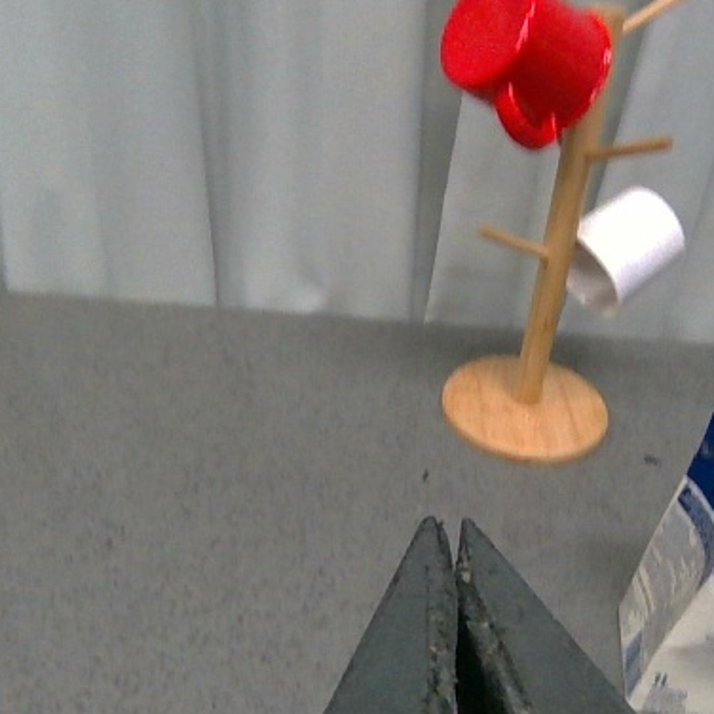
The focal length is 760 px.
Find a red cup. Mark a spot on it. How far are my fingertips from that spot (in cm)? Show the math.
Where the fingertips would meet: pixel (444, 546), depth ≈ 10.2 cm
Red cup: pixel (523, 50), depth ≈ 38.4 cm
Forward = object depth − fingertip depth = 38.4 − 10.2 = 28.2 cm
Right of the fingertips ≈ 6.9 cm
Down from the fingertips ≈ -20.1 cm
Straight-line distance = √(forward² + right² + down²) = √(28.2² + 6.9² + (-20.1)²) = 35.3 cm
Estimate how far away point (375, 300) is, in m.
0.704
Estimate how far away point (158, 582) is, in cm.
44.1
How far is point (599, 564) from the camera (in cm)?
47.5
